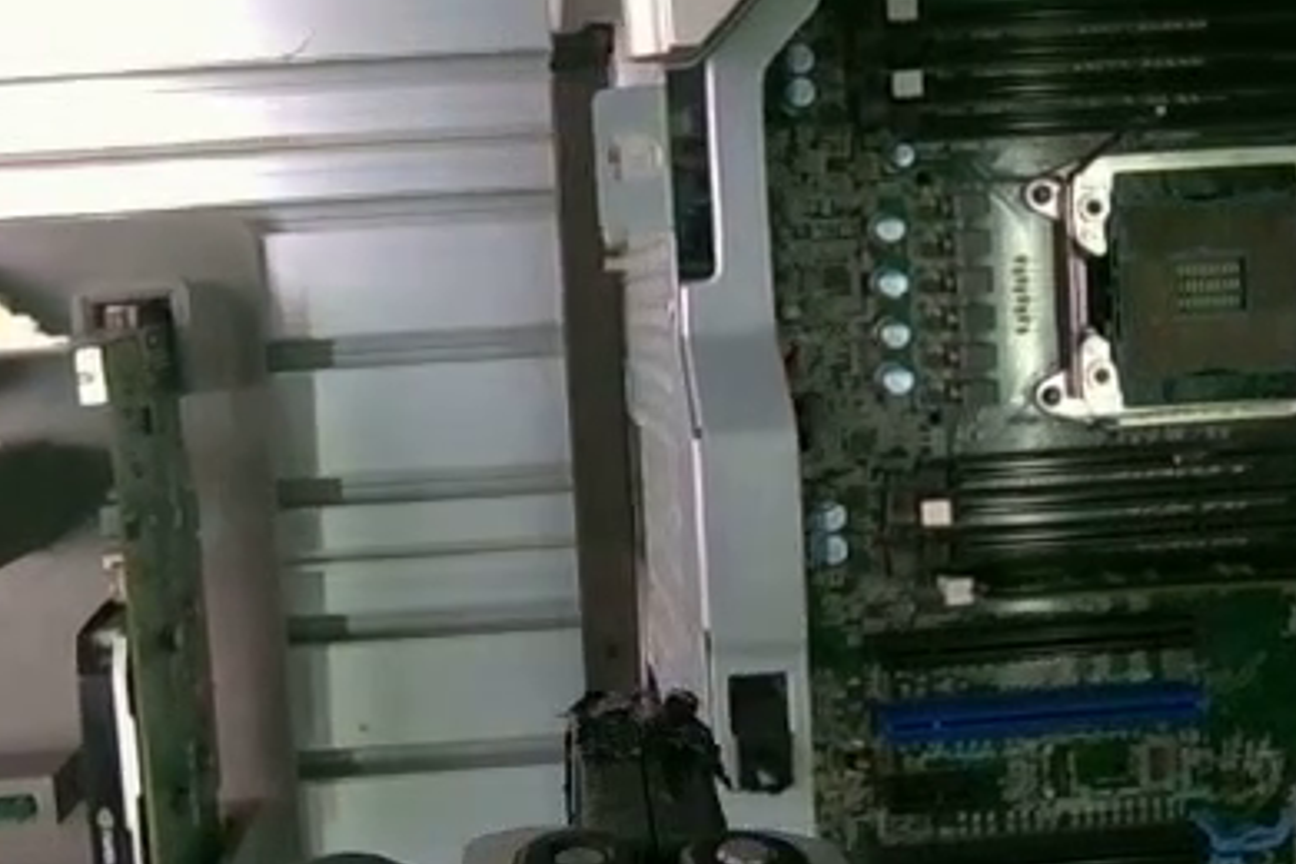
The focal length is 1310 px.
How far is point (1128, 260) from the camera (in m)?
0.36
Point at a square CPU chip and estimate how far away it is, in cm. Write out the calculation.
Position in the image: (1214, 277)
Opposite edges: (1205, 171), (1218, 400)
Span in the image = sqrt((1218 - 1205)**2 + (400 - 171)**2) = 229 px
Physical span ~ 6.4 cm
Depth = focal length * physical span / span in the image = 1310 * 6.4 / 229 = 36.6 cm
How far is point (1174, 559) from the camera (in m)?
0.36
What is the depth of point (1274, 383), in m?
0.36
